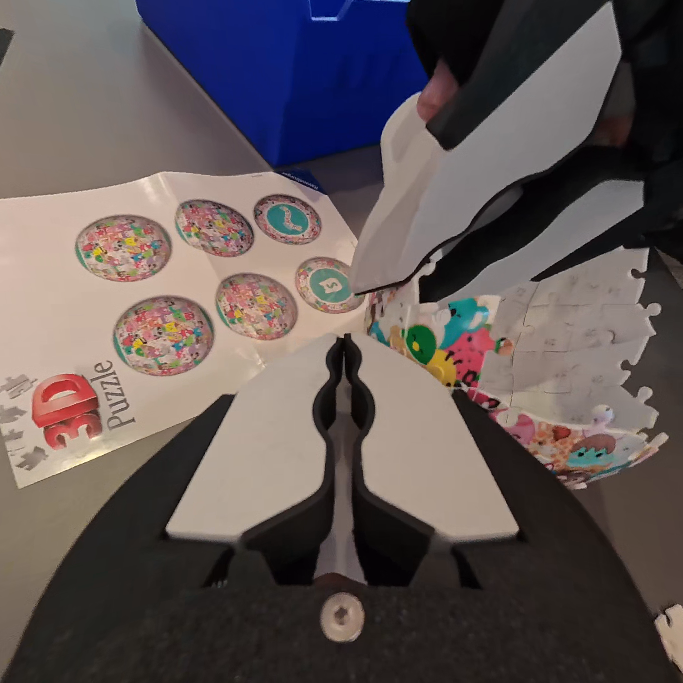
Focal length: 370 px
Tell me how far into the scene the leaflet near (54,285) sits, measured from the camera. Reply in plain English.
The camera is 18.3 cm from the leaflet near (54,285).

Tell me how far into the scene pixel (664,170) sits, measured from the camera. Reply in plain English.
The camera is 11.1 cm from pixel (664,170).

Tell me how far into the scene pixel (498,395) sits, measured from the camera. Reply in plain English.
The camera is 21.0 cm from pixel (498,395).

Tell me how far into the scene pixel (396,129) sits, measured from the camera. Reply in plain English.
The camera is 13.1 cm from pixel (396,129).

